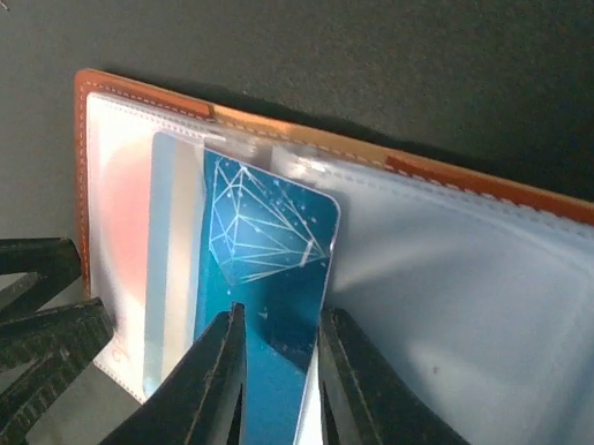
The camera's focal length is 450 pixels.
the blue card at (269, 291) left/right from fingers: 3 millimeters to the left
lateral correction for the card holder at (459, 279): right
the blue card at (269, 291) distance along gripper axis: 5 millimeters
vertical TCP jog to the card holder at (459, 279) in wrist frame: 24 millimeters up
